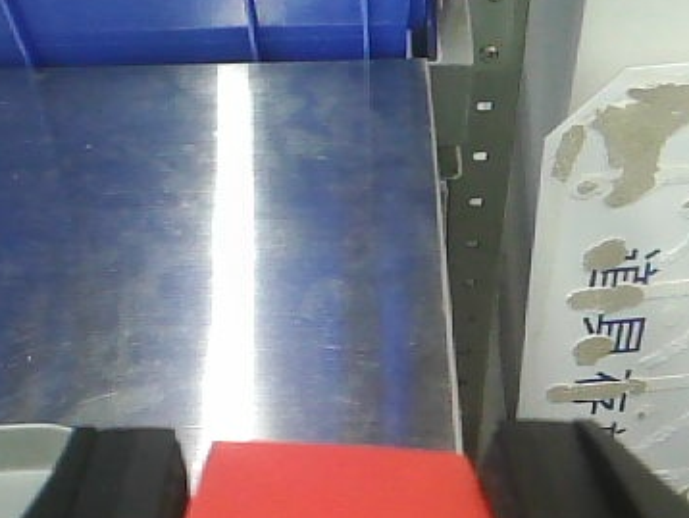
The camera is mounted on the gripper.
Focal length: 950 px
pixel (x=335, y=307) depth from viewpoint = 41.8 cm
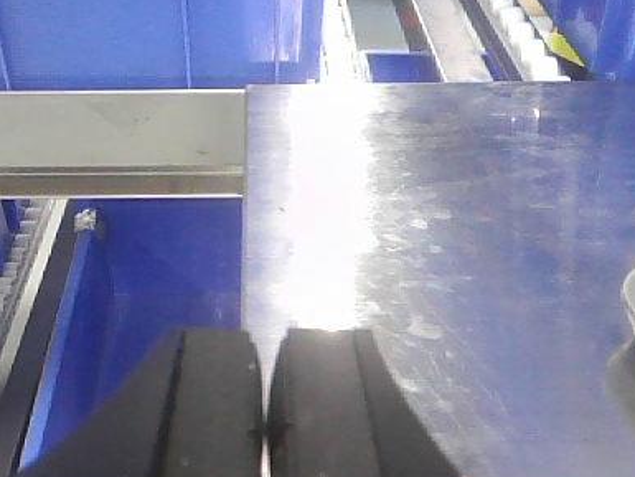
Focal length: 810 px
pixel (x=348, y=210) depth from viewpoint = 42.8 cm
